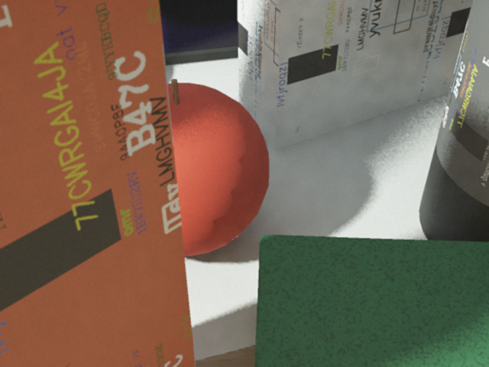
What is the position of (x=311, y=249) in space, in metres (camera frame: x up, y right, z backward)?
(-0.024, 0.024, -0.227)

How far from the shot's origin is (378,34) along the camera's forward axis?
308 mm

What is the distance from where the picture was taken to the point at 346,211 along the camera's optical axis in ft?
0.96

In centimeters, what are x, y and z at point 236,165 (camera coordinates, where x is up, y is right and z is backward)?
(0.7, -0.3, -23.7)

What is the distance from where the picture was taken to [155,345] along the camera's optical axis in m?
0.17

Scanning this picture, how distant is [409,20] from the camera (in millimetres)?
312

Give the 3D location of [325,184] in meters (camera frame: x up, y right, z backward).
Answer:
(-0.001, 0.039, -0.307)

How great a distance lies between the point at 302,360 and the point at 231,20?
0.27 metres

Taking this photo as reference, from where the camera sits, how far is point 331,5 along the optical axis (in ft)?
0.93

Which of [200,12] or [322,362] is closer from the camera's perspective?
[322,362]

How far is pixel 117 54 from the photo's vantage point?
11.3 cm

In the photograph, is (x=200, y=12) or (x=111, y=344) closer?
(x=111, y=344)

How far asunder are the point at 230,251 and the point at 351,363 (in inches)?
3.71

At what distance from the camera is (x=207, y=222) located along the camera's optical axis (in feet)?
0.78

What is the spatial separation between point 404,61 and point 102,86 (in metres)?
0.24

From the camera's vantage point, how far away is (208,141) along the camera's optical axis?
23.3 centimetres

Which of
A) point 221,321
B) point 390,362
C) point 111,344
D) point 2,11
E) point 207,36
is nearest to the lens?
point 2,11

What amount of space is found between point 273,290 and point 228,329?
42mm

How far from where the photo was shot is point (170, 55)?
38.0 cm

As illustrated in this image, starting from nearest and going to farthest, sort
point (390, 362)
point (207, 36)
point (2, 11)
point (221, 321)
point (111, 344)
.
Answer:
point (2, 11) < point (111, 344) < point (390, 362) < point (221, 321) < point (207, 36)

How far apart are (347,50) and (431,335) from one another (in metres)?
0.15

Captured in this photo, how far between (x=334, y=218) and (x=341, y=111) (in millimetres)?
67

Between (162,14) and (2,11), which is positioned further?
(162,14)
